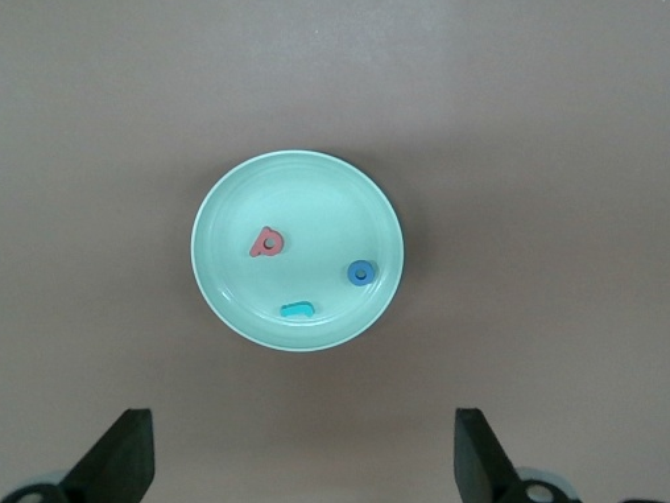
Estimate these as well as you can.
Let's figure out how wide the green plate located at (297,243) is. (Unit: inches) Around 7.8 in across.
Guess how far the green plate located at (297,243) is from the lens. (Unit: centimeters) The camera is 50.0 cm from the green plate located at (297,243).
